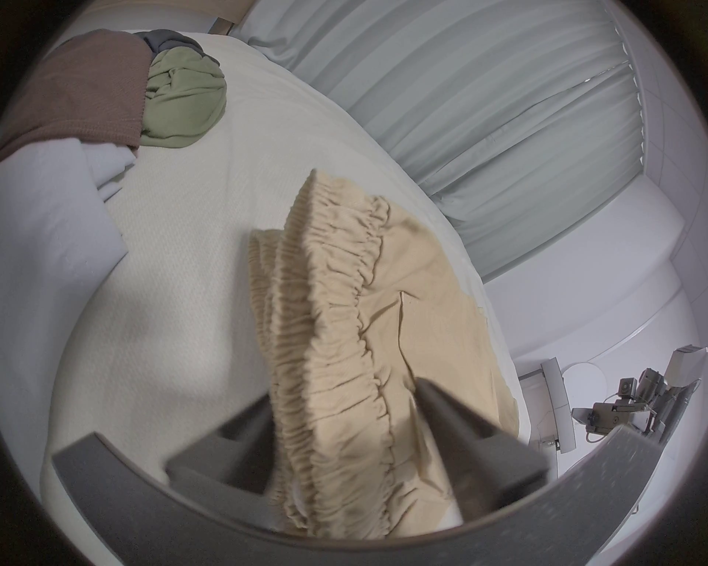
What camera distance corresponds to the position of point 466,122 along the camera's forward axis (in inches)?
30.86

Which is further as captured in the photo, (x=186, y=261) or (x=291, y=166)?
(x=291, y=166)

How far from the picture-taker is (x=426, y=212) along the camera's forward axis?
2.100 ft

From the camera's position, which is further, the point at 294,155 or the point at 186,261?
the point at 294,155

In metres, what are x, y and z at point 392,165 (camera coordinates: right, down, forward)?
(0.163, -0.503, 0.726)

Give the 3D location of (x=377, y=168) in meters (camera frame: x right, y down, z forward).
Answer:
(0.060, -0.295, 0.442)

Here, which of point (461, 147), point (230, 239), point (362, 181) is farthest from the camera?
point (461, 147)

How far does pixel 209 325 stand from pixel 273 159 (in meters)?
0.163

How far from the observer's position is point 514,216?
1.208 meters

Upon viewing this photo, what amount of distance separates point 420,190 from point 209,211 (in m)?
1.200

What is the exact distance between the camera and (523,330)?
5.149 ft

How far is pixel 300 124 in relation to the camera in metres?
0.244

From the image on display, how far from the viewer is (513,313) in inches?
64.33

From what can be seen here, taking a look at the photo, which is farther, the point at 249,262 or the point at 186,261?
the point at 249,262

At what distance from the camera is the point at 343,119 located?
0.561m

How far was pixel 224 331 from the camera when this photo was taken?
0.075 meters

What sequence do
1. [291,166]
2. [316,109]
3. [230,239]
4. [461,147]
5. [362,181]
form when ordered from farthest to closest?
[461,147] → [316,109] → [362,181] → [291,166] → [230,239]

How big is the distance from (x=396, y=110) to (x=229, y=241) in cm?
114.4

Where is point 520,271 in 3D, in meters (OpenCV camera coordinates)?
(1.714, -0.129, 1.582)

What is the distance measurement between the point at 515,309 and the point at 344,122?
2.194m

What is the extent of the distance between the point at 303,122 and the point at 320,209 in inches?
12.87

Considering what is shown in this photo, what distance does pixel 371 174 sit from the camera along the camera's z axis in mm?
356

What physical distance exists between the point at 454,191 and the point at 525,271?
1242 mm
